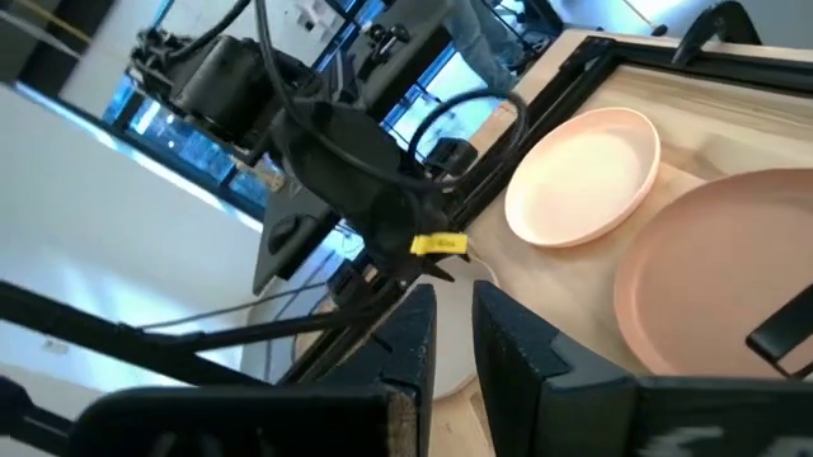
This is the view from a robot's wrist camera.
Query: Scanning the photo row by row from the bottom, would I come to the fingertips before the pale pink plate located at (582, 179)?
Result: yes
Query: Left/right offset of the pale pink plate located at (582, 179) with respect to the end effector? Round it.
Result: right by 7in
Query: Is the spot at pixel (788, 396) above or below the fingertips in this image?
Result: below
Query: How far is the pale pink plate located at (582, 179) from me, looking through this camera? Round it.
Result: about 19in
